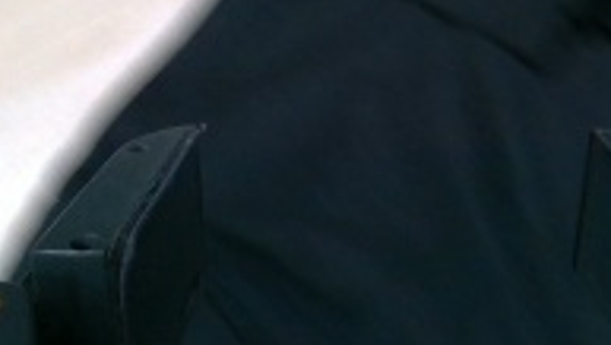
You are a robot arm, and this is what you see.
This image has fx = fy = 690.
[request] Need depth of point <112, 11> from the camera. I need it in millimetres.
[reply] Looks like 269 mm.
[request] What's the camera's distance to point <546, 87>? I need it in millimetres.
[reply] Maybe 239 mm.
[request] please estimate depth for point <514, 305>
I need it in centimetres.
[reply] Somewhere near 21.1 cm.
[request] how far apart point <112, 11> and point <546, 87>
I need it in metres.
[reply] Looks like 0.167 m.
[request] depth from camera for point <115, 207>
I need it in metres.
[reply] Maybe 0.079 m.
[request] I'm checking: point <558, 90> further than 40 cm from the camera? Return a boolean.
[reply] False
